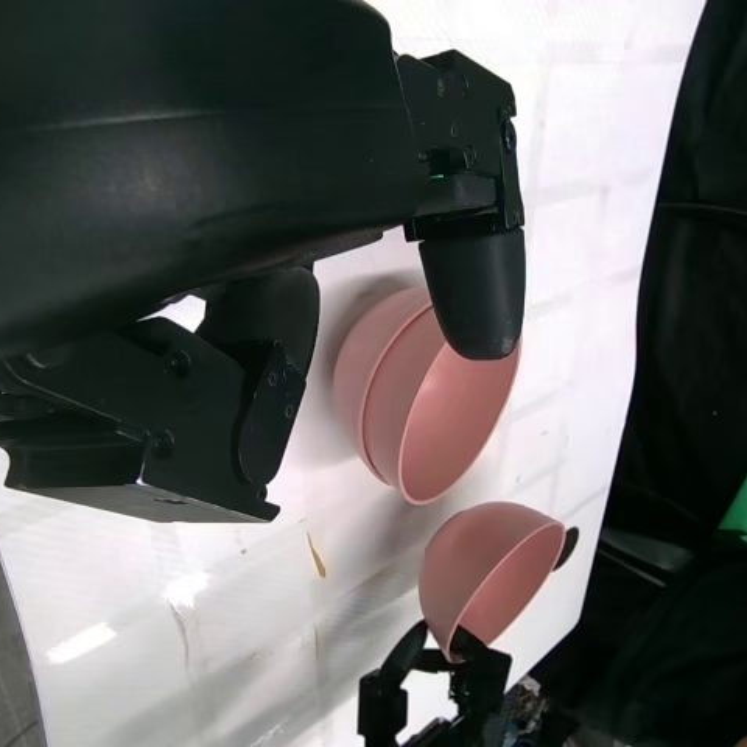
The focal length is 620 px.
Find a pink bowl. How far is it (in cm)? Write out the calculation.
Position in the image: (492, 556)
Opposite edges: (431, 630), (531, 509)
Size in the image = √((531 − 431)² + (630 − 509)²) = 157 px
Physical size ≈ 10.7 cm
Distance from the camera = focal length × physical size ÷ size in the image = 620 × 10.7 ÷ 157 = 42.3 cm
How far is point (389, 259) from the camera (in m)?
0.357
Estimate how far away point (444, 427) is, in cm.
38.5
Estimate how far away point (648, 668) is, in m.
0.895
